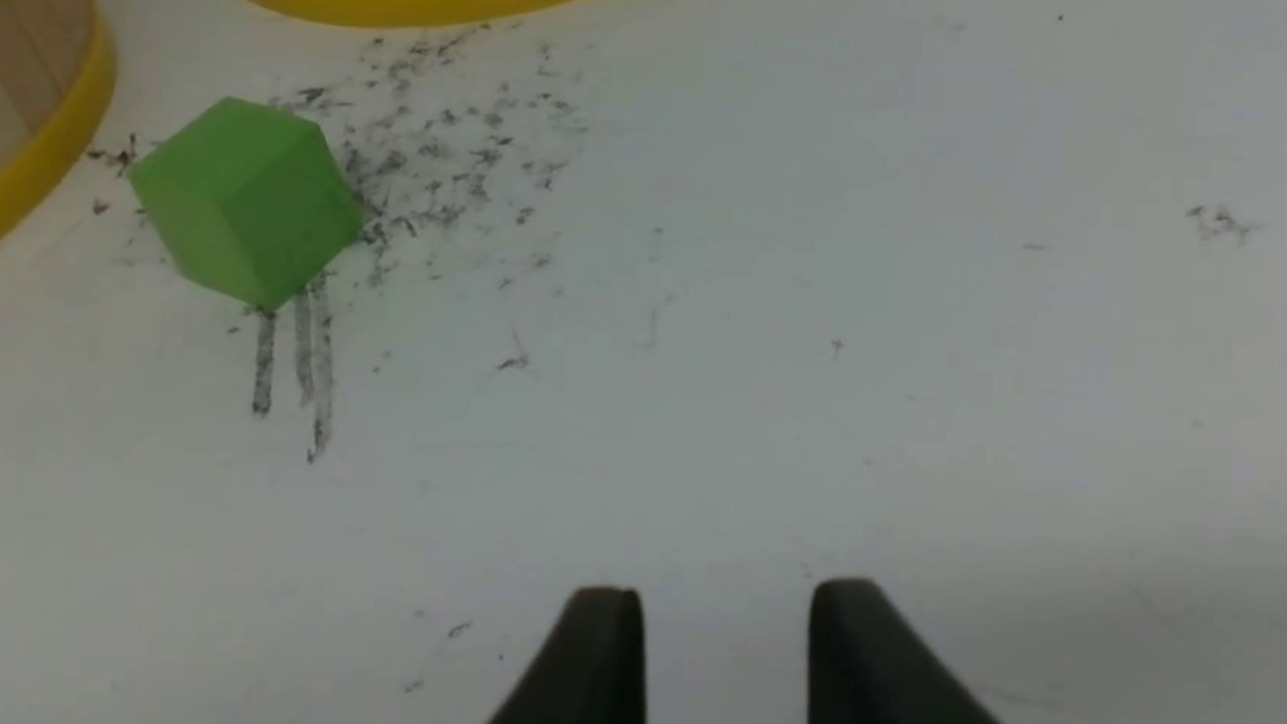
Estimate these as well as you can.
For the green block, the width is 2 inches.
